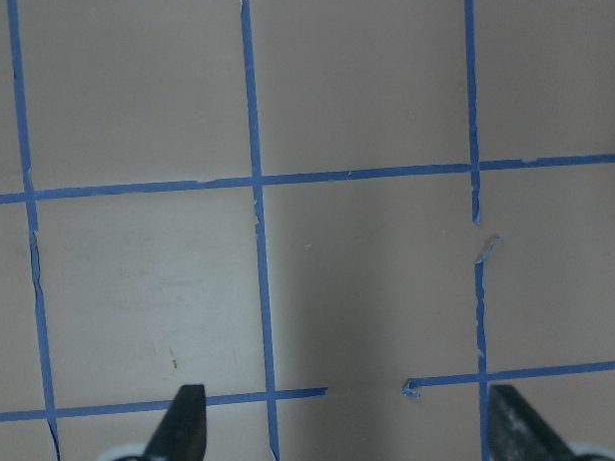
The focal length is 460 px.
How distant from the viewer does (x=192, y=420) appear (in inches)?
5.13

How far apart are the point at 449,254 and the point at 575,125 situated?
20.3 cm

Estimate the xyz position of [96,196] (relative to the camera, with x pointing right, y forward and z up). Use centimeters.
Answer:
(-22.6, 49.4, 3.7)

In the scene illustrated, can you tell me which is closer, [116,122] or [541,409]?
[116,122]

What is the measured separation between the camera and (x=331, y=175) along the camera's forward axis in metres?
0.505

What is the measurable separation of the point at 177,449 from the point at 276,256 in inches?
15.47

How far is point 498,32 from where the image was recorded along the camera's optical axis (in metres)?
0.503

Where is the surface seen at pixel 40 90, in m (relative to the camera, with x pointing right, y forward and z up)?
(-0.281, 0.484, 0.148)

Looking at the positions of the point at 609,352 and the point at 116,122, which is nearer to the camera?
the point at 116,122

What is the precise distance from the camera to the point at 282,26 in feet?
1.614

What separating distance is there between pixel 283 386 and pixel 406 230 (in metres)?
0.223

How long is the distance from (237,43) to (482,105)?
10.85 inches

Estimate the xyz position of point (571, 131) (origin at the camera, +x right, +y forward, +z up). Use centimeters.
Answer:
(29.6, 51.5, 11.1)

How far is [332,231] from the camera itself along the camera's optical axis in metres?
0.509

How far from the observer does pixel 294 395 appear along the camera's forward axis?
519mm

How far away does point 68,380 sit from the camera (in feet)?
1.655

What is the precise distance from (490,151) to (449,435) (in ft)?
1.074

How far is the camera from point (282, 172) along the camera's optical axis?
50.2 centimetres

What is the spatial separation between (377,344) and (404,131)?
240 millimetres

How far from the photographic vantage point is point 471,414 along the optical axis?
531 millimetres
